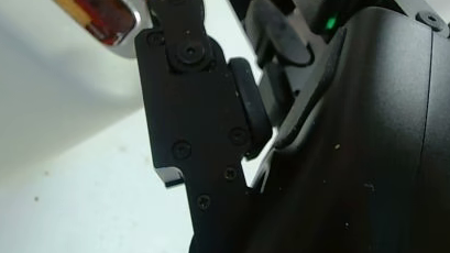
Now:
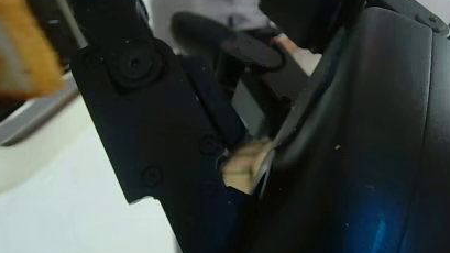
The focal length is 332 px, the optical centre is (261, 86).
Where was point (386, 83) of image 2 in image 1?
on the gripper
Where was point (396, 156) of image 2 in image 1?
on the gripper
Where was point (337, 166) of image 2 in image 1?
on the gripper
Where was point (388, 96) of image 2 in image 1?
on the gripper
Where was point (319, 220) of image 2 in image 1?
on the gripper
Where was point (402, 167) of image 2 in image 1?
on the gripper
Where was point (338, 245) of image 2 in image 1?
on the gripper
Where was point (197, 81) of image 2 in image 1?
on the gripper
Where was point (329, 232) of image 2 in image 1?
on the gripper
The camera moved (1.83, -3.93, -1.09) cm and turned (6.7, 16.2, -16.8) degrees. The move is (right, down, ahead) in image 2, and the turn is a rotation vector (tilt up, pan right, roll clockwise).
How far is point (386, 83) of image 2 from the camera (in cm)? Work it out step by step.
Same point in image 1: it moves with the camera, so can't triangulate
Depth by eye ≈ 6.4 cm
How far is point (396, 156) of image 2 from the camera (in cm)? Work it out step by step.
Same point in image 1: it moves with the camera, so can't triangulate
Depth by eye ≈ 5.7 cm
